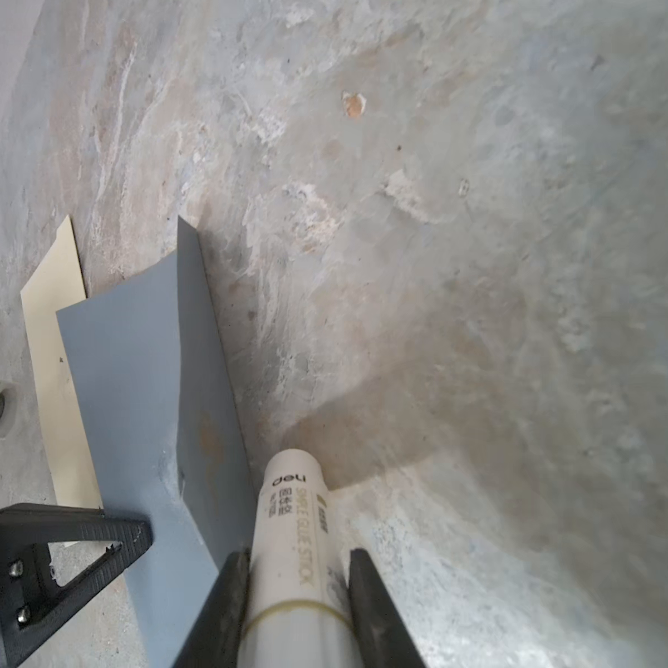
Operator: What's the distance from the claw tips to the white glue stick?
Robot: Approx. 0.026m
